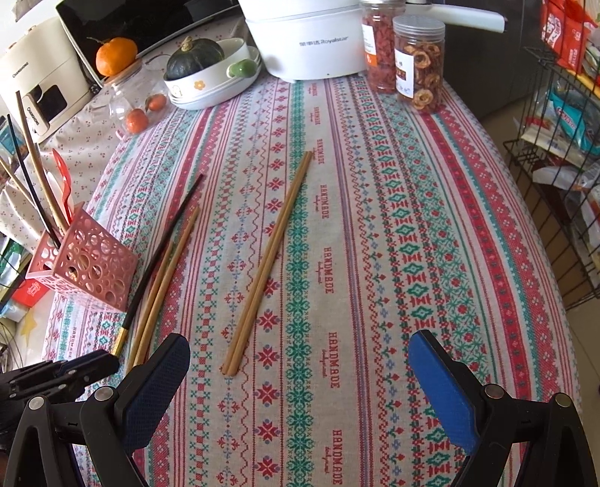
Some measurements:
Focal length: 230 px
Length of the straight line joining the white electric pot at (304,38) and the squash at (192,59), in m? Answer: 0.181 meters
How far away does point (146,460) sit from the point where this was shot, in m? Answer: 0.164 meters
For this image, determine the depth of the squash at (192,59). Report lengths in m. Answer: 0.335 meters
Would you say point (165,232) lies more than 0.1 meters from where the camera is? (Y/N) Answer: Y
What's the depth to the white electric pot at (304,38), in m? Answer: 0.292 meters
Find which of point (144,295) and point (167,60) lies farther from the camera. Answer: point (167,60)
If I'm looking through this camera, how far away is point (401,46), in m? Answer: 0.228 meters
